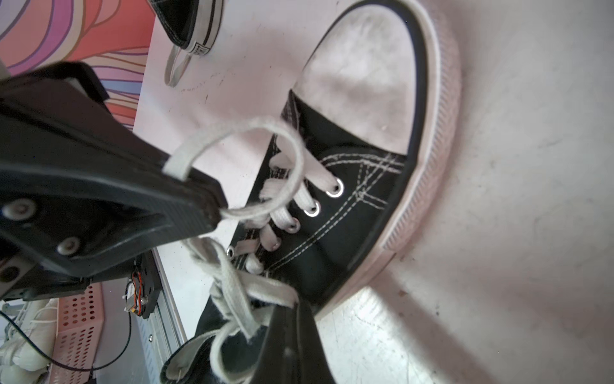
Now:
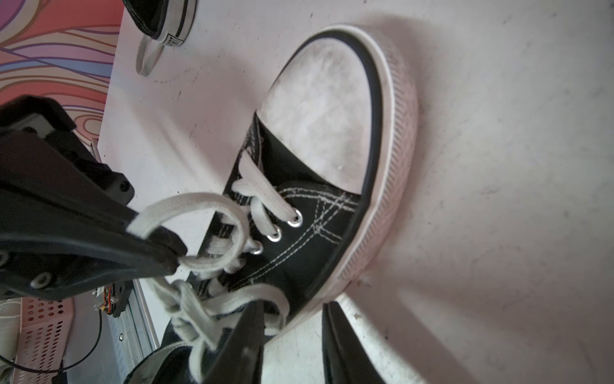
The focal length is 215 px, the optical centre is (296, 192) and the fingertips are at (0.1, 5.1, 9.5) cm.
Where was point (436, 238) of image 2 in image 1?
[488, 201]
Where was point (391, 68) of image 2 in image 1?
[434, 23]
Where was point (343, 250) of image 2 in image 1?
[389, 215]
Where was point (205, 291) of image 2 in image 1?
[242, 266]
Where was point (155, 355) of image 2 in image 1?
[190, 343]
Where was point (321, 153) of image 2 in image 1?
[363, 116]
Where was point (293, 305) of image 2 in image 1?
[334, 281]
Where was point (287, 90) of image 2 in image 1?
[323, 61]
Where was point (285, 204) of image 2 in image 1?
[326, 172]
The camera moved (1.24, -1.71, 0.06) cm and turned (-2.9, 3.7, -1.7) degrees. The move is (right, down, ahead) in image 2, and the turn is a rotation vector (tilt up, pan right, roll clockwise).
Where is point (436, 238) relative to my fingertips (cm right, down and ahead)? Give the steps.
Match in image 1: (488, 201)
Lens distortion: small
Without the rotation = (488, 201) rotated by (2.9, -3.7, 1.7) degrees = (464, 195)
Disparity in y = 195 - 238 = -43 px
Pixels from centre = 195 - 192 = 3 px
Depth = (focal length * move down - pixels from centre * move ahead) / disparity = (215 * (-1.71) - 3 * 0.06) / (-43) = (-367.65 - 0.18) / (-43) = -367.83 / (-43) = 8.6 cm
Right of the camera = (x - centre x) * depth / focal length = (436 - 296) * 8.6 / 215 = 5.6 cm
Down from the camera = (y - centre y) * depth / focal length = (238 - 192) * 8.6 / 215 = 1.8 cm
Offset = (right, down, depth) - fingertips = (5.6, 1.8, 8.6) - (0.1, 5.1, 9.5) = (5.5, -3.3, -0.9) cm
Would the fingertips close on that exact spot? no
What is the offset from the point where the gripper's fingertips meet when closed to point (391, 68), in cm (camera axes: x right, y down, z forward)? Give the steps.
Match in image 1: (434, 23)
Lens distortion: small
Without the rotation = (434, 23) rotated by (2.9, -3.7, 1.7) degrees = (425, 16)
Disparity in y = 16 - 68 = -52 px
Pixels from centre = 16 - 192 = -176 px
Depth = (focal length * move down - pixels from centre * move ahead) / disparity = (215 * (-1.71) - (-176) * 0.06) / (-52) = (-367.65 - (-10.56)) / (-52) = -357.09 / (-52) = 6.9 cm
Right of the camera ≈ 3.0 cm
Down from the camera ≈ -3.7 cm
Offset = (right, down, depth) - fingertips = (3.0, -3.7, 6.9) - (0.1, 5.1, 9.5) = (2.9, -8.8, -2.6) cm
Would the fingertips close on that exact spot? no
